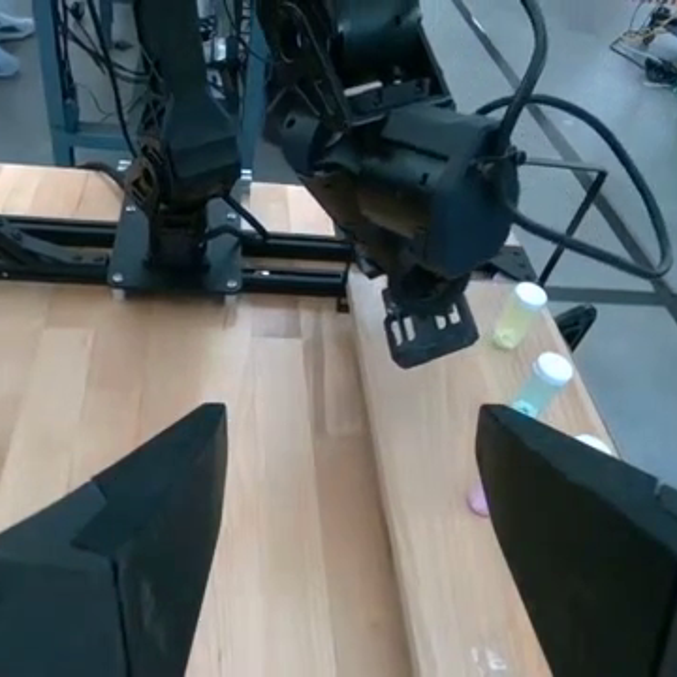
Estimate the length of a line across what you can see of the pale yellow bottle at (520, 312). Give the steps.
True size: about 6.2 cm
Edges: (503, 347), (535, 284)
Apparent size = sqrt((535 - 503)^2 + (347 - 284)^2) = 71 px
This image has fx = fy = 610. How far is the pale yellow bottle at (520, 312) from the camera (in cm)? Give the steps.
Distance from the camera = focal length * true size / apparent size = 610 * 6.2 / 71 = 53.3 cm
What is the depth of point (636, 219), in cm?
239.3
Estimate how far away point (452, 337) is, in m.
0.382
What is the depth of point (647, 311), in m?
2.008
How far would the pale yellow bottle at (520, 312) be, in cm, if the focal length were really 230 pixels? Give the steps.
Distance from the camera = focal length * true size / apparent size = 230 * 6.2 / 71 = 20.1 cm
